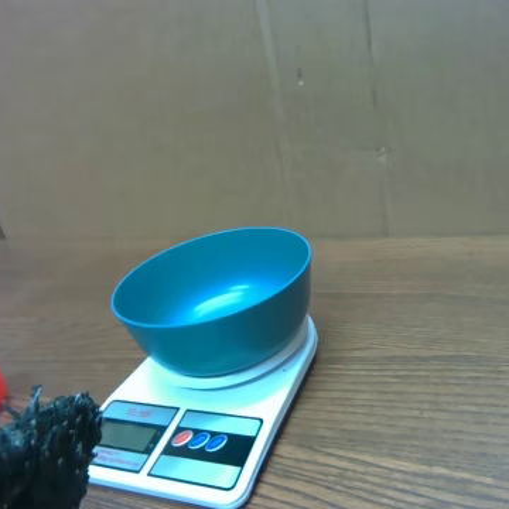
The gap from the gripper tips to the white scale at [191, 426] is around 28.0 centimetres.
The gap from the gripper tips to the blue bowl at [209, 303] is around 38.0 centimetres.
